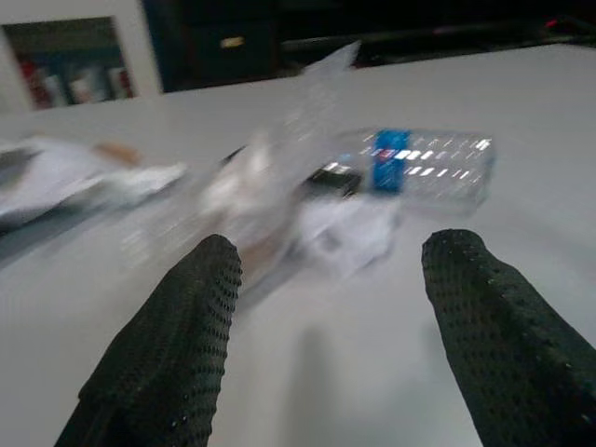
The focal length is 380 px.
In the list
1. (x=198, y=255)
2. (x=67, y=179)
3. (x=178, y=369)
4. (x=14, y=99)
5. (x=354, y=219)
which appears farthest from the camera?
(x=14, y=99)

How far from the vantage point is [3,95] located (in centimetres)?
89.6

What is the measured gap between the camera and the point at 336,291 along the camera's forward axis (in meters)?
0.23

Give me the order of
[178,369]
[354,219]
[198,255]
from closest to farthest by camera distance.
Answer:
[178,369]
[198,255]
[354,219]

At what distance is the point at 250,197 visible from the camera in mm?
211

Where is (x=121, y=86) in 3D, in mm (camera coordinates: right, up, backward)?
(-472, 359, -989)

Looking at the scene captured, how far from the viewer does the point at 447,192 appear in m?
0.29

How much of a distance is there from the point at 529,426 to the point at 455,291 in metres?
0.03

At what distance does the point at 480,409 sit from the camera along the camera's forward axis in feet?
0.23

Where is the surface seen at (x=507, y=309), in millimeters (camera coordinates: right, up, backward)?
(36, -15, -65)

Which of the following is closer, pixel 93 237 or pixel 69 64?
pixel 93 237

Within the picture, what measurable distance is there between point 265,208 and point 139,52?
0.90 metres

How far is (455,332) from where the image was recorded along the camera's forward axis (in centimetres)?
8.3

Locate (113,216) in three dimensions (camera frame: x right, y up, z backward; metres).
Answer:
(-0.155, 0.005, -0.312)

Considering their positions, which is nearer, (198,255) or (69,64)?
(198,255)

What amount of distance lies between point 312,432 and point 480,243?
0.382 feet

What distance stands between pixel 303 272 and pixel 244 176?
7.1 centimetres

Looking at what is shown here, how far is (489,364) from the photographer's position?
0.07 m

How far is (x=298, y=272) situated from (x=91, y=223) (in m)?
0.18

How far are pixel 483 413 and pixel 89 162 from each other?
0.38 meters

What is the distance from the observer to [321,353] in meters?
0.19

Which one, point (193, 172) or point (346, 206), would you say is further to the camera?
point (193, 172)

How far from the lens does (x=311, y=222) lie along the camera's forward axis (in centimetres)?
24.0
